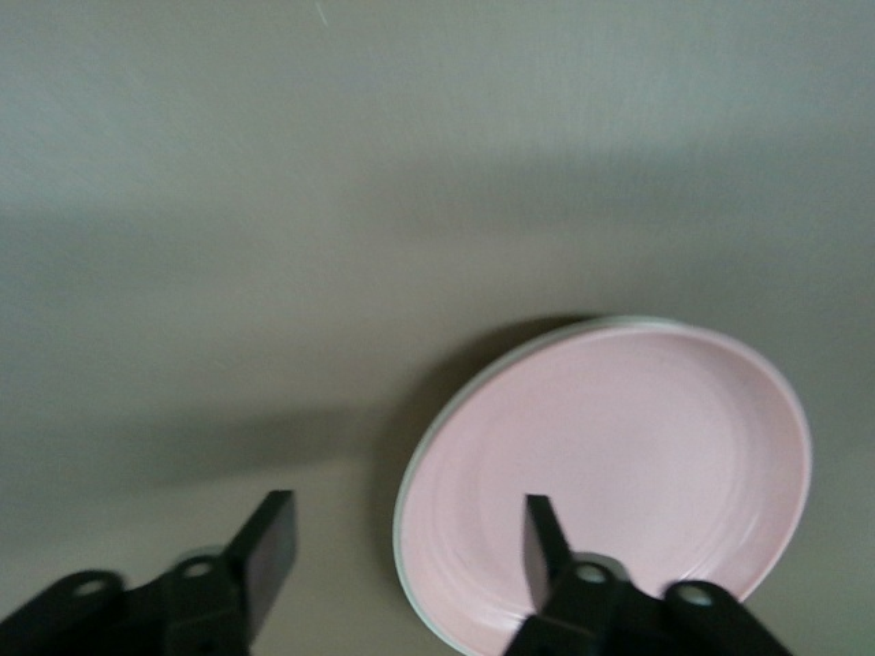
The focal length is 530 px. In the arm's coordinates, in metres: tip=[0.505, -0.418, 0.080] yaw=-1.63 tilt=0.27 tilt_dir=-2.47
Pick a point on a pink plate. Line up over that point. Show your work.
Pink plate: at (661, 433)
Going straight down, the gripper lands at: (386, 423)
Error right in the image ≈ 0.130 m
Error up in the image ≈ -0.014 m
Image right, in the arm's axes = (cos(yaw), sin(yaw)) = (cos(-1.63), sin(-1.63)) = (-0.059, -0.998)
Image up, in the arm's axes = (-sin(yaw), cos(yaw)) = (0.998, -0.059)
Move = error right × image right + error up × image up = 0.130 × (-0.059, -0.998) + (-0.014) × (0.998, -0.059) = (-0.022, -0.129) m
Target = tip + move = (0.505, -0.418) + (-0.022, -0.129) = (0.483, -0.547) m
Length of the move = √((-0.022)² + (-0.129)²) = 0.131 m
Lined up before moving (within 0.02 m)? 0.131 ≥ 0.02, so no
